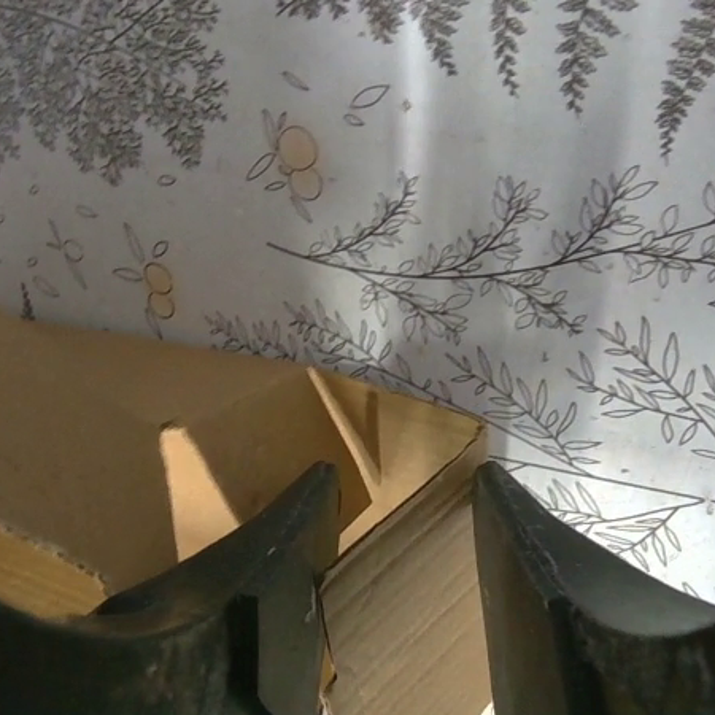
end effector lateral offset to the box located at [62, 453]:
5 cm to the left.
